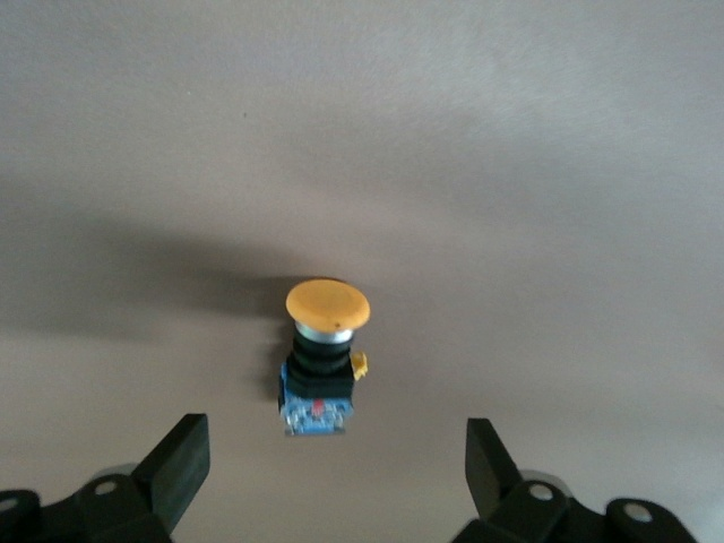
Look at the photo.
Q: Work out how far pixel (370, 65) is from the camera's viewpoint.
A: Roughly 0.177 meters
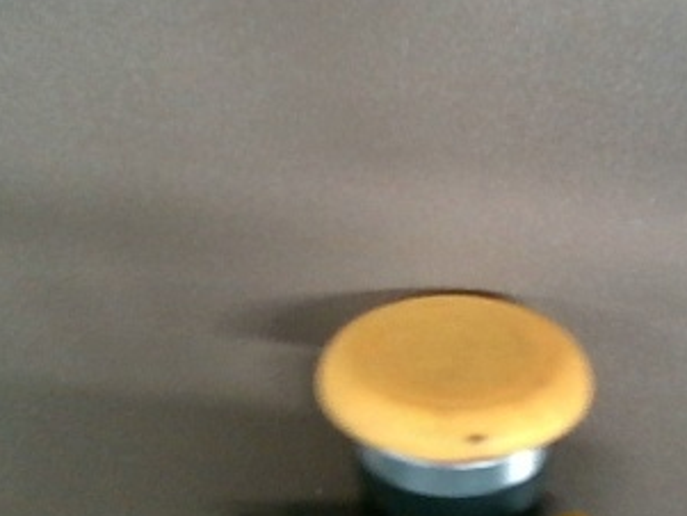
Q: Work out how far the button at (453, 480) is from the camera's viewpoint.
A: Roughly 0.112 meters
